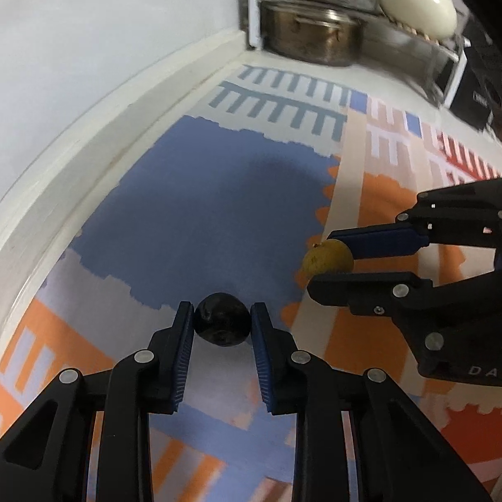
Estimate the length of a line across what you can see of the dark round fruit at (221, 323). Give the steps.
True size ≈ 2.5 cm
Edge pixels: (214, 344), (232, 295)
Apparent size = √((232 - 214)² + (344 - 295)²) = 52 px
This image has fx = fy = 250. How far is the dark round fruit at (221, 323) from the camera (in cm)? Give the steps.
Distance from the camera = focal length · true size / apparent size = 250 · 2.5 / 52 = 12.0 cm
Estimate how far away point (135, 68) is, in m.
0.21
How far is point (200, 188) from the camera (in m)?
0.21
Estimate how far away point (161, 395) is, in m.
0.06
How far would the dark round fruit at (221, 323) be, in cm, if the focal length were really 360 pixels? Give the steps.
Distance from the camera = focal length · true size / apparent size = 360 · 2.5 / 52 = 17.3 cm
